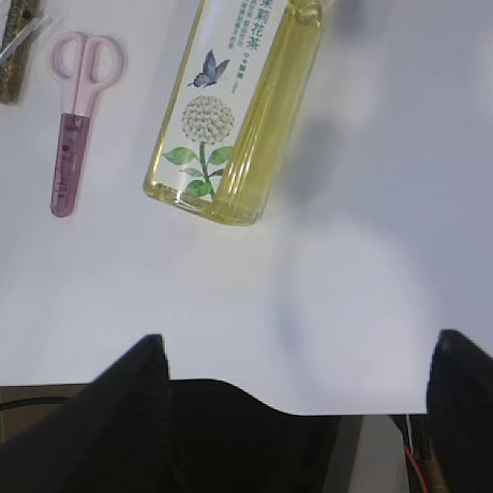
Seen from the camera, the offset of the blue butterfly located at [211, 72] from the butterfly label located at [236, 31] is 1.3 centimetres left, 2.0 centimetres down and 0.3 centimetres forward.
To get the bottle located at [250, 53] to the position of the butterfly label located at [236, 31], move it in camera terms 0.7 centimetres left, 1.1 centimetres up and 0.1 centimetres forward.
